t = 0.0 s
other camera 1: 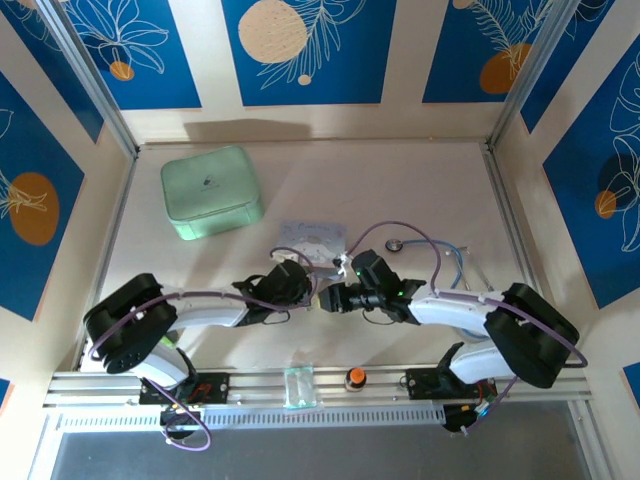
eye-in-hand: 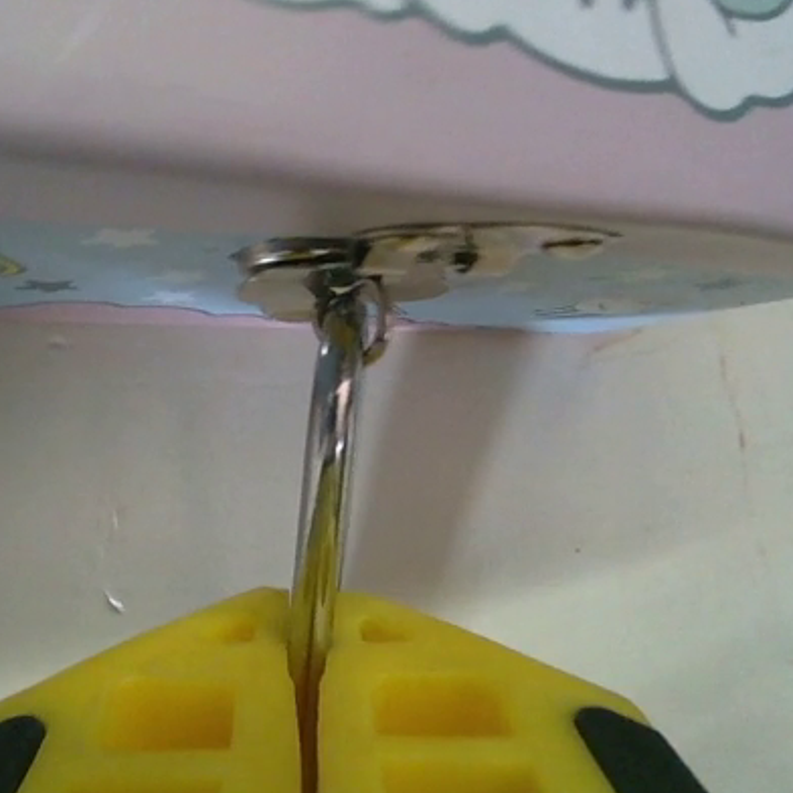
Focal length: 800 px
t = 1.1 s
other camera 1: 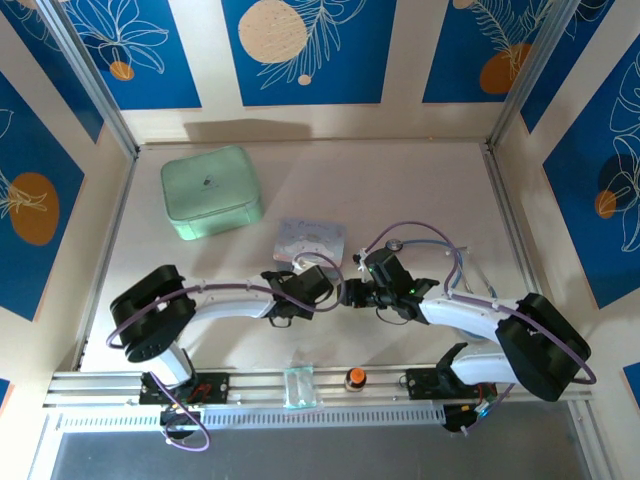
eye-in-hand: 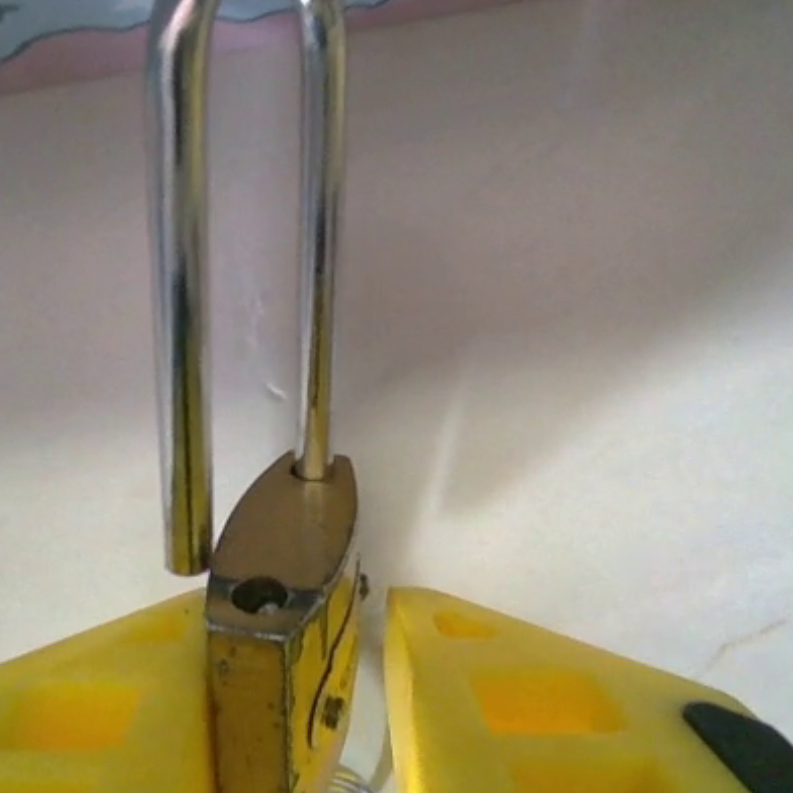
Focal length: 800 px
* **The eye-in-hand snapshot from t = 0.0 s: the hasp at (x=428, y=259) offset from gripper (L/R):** right 1 cm
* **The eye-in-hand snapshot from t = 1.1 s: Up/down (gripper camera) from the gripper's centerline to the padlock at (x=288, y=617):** up
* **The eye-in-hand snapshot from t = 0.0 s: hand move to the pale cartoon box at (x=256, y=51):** left 0 cm, up 7 cm and back 2 cm
